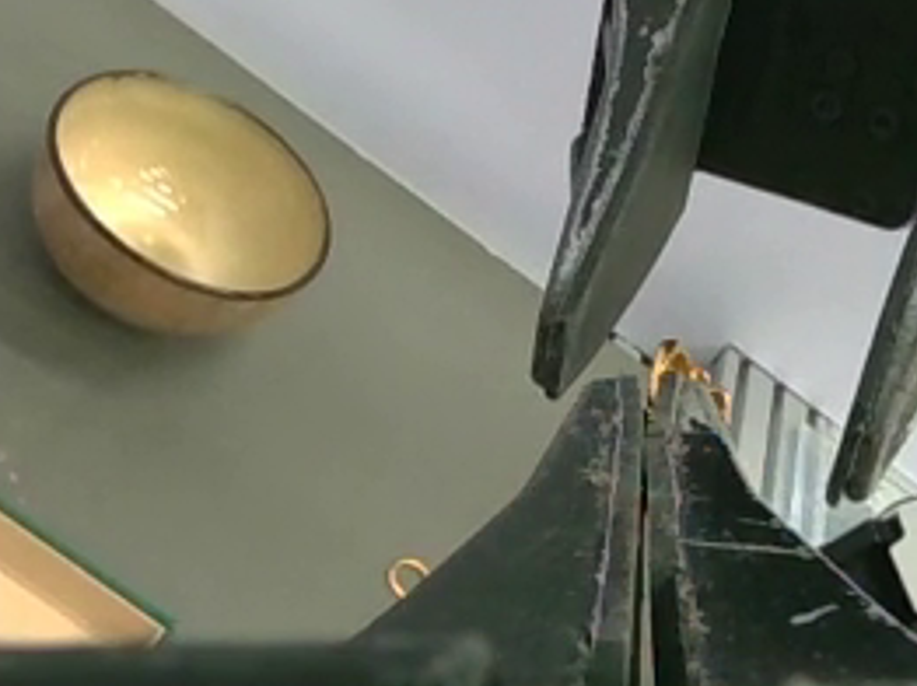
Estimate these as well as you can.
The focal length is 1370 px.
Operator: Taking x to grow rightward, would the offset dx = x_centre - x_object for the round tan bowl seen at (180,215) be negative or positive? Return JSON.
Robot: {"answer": "positive"}
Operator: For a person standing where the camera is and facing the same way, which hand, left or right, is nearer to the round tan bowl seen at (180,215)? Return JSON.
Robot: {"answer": "left"}
